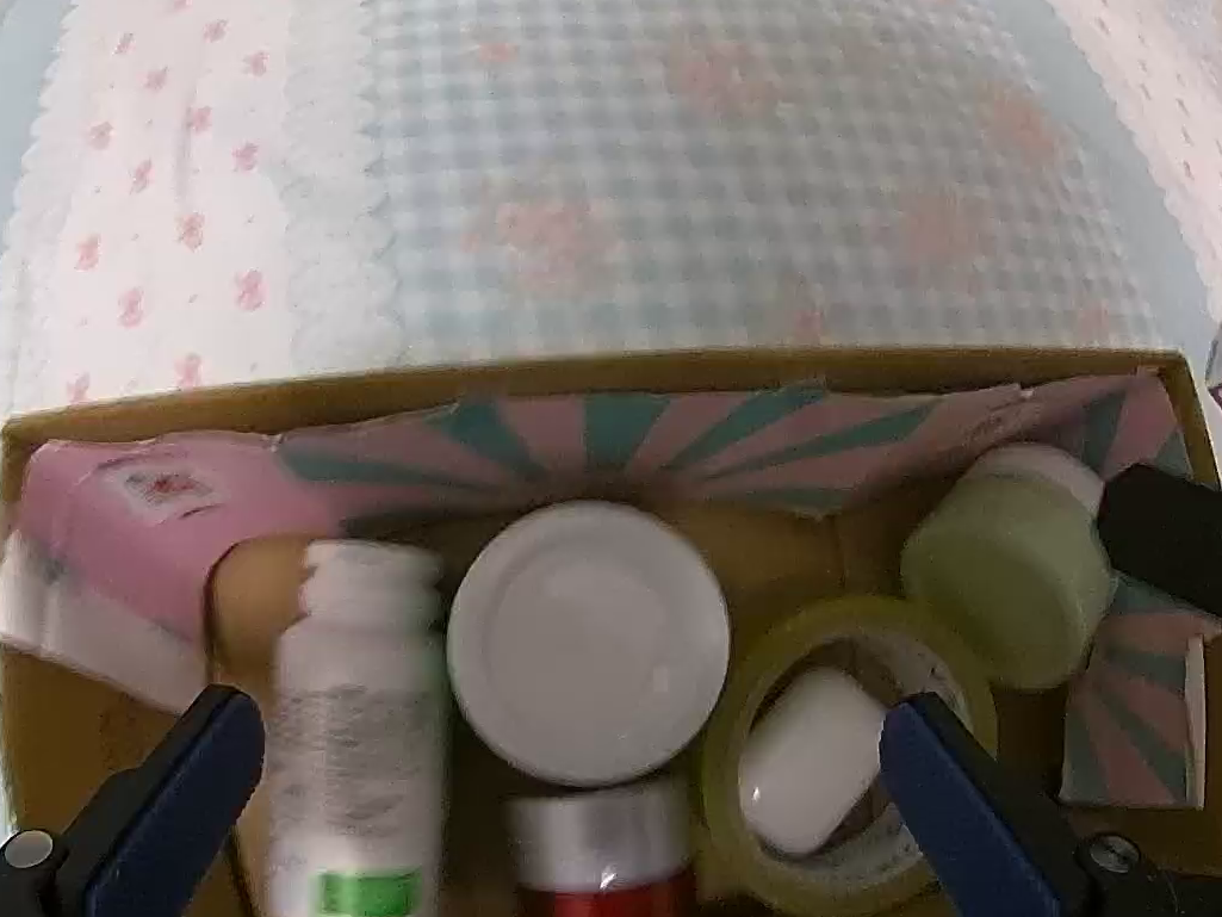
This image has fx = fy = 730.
Question: Starting from the middle of the photo, should the arm slide right or left to avoid the yellowish tape roll?
Options: left | right
Answer: left

Question: Someone behind the camera has a finger on the yellowish tape roll. Should I tell them to slide it right or left to reach the white lid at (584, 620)?
Options: right | left
Answer: left

Question: Turn the image upside down: which of the yellowish tape roll or the white lid would now appear lower?
Options: the yellowish tape roll | the white lid
Answer: the white lid

